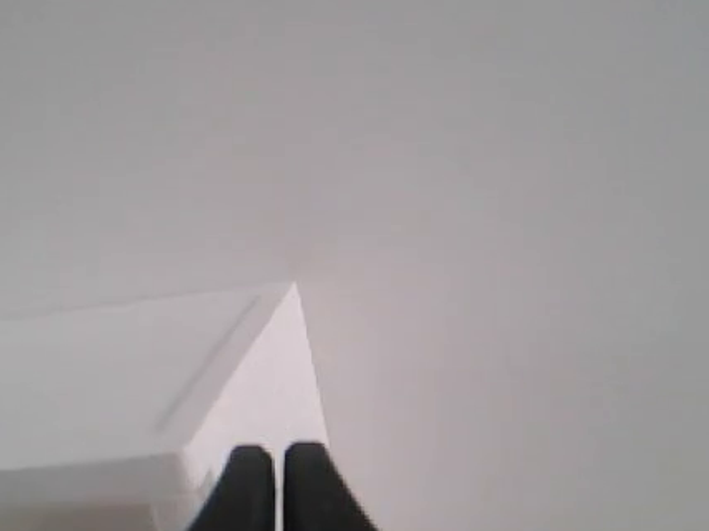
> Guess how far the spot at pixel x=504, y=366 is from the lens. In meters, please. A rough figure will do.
Around 0.56 meters.
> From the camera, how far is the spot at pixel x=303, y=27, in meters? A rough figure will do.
Around 0.51 meters.
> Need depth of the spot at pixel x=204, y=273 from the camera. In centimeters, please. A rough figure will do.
It's 57 centimeters away.
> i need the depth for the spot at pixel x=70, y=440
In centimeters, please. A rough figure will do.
Somewhere near 36 centimeters.
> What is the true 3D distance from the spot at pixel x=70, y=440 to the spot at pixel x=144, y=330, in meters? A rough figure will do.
About 0.16 meters, straight-line.
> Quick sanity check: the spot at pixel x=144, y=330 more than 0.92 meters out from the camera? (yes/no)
no
